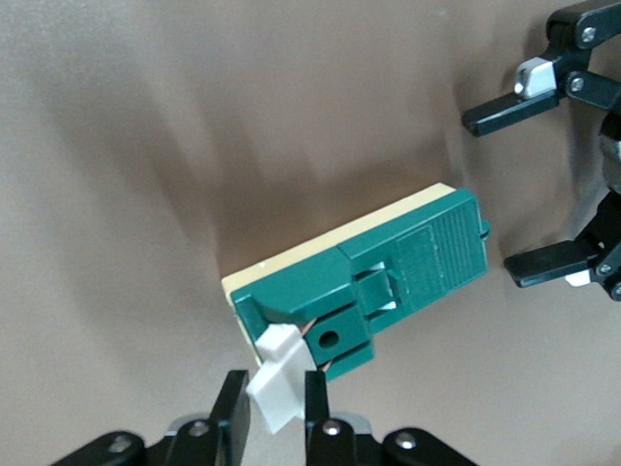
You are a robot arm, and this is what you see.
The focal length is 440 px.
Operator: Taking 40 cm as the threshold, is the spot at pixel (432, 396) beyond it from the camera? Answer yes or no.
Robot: No.
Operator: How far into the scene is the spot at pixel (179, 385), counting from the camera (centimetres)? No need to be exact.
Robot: 21 cm.
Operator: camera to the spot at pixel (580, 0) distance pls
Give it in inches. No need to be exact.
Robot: 8 in.
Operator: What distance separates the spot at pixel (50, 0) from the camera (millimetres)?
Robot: 147 mm.
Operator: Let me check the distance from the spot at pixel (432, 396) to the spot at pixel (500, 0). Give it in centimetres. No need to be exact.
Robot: 22 cm.
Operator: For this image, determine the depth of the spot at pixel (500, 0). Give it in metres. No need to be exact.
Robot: 0.20 m.
